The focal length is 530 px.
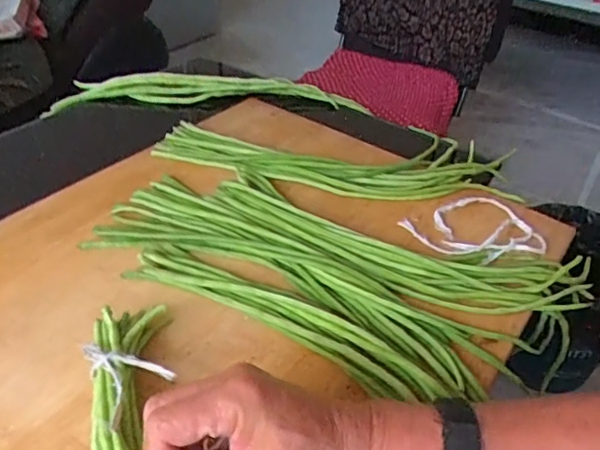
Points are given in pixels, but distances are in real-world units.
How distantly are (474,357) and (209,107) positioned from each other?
0.585 m

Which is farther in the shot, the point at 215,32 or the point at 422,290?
the point at 215,32

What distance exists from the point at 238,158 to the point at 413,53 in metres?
0.964

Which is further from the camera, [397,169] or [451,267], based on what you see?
[397,169]

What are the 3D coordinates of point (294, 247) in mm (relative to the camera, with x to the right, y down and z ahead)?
(-5, 22, 529)

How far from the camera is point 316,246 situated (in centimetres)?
53.3

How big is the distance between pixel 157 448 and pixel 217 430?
3.4cm

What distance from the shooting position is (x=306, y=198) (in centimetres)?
62.2

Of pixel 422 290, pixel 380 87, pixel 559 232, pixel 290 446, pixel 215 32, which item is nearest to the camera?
pixel 290 446

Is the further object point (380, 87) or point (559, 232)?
point (380, 87)

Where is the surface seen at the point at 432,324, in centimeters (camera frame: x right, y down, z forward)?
(11.8, 8.8, 46.9)

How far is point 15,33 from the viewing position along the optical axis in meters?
1.089

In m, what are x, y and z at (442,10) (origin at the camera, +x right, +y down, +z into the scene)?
(0.348, -0.522, 1.291)

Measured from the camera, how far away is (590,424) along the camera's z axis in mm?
308

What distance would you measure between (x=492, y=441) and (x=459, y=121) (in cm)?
139.9

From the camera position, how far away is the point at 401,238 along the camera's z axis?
580 millimetres

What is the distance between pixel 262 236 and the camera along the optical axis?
1.783ft

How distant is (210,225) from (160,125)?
1.230 ft

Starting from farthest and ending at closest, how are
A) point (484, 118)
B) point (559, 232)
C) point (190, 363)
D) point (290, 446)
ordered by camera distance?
point (484, 118) → point (559, 232) → point (190, 363) → point (290, 446)

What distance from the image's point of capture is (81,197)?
1.975 feet

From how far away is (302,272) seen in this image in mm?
509

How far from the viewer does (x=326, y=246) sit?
1.757 ft

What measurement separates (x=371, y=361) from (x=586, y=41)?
2535 mm
